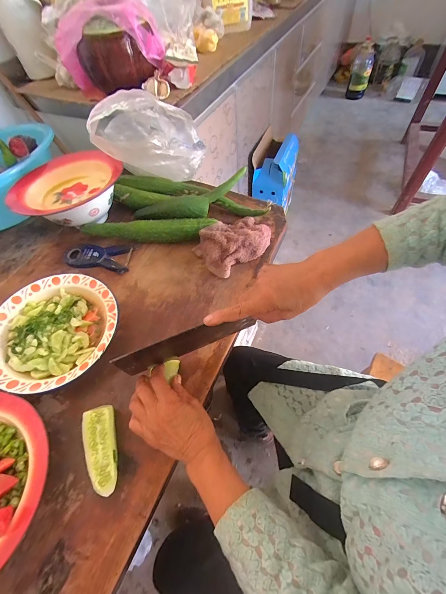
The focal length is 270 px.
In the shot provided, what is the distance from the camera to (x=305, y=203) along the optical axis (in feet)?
5.595

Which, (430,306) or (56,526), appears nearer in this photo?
(56,526)

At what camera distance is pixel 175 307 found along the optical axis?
1.601ft

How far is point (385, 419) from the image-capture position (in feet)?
0.873

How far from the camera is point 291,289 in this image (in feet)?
1.057

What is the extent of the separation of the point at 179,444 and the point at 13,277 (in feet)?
1.564

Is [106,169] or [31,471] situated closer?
[31,471]

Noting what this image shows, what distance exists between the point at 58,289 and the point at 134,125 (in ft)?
1.369

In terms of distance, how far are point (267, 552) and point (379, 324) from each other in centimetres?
114.8

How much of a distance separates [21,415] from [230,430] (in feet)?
2.343

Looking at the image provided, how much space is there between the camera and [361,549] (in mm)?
237

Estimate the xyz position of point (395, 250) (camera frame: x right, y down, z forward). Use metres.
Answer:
(0.205, -0.056, 0.317)

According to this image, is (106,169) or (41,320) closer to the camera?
(41,320)

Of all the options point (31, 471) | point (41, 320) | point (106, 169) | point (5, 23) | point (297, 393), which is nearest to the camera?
point (31, 471)

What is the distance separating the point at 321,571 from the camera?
0.840ft

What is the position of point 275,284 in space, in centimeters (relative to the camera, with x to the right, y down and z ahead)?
(6.4, -1.6, 32.6)

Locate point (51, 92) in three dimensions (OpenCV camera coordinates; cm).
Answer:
(-47.2, -56.4, 73.2)

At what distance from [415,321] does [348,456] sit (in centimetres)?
114.8

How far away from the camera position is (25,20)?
0.695 metres

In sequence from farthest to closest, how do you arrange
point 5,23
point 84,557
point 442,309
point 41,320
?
point 442,309, point 5,23, point 41,320, point 84,557

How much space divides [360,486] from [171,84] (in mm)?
889

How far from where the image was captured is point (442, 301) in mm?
1163

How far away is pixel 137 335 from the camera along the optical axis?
0.458 metres
